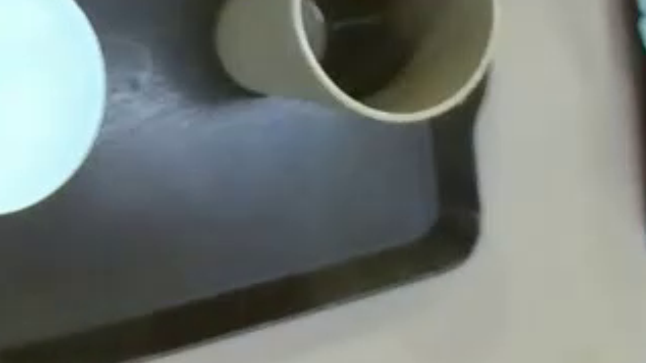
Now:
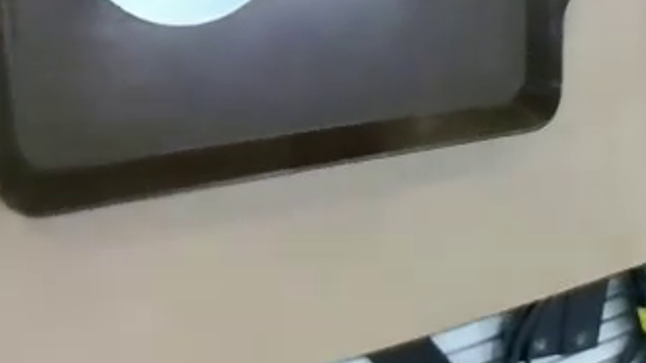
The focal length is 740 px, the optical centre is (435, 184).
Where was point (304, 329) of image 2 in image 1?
out of view
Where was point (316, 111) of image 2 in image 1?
[192, 279]
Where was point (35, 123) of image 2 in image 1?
out of view
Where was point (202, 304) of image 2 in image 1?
out of view
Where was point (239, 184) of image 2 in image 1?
out of view
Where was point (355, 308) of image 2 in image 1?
out of view
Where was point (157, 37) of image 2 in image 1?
out of view
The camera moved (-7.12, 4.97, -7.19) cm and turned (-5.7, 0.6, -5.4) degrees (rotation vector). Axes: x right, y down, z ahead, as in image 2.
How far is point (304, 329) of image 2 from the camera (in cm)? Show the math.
Match in image 1: out of view, so can't triangulate
Depth: about 54.5 cm
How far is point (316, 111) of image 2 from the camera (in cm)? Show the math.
Match in image 1: (192, 279)
Lens distortion: too large to triangulate
Depth: about 49.3 cm
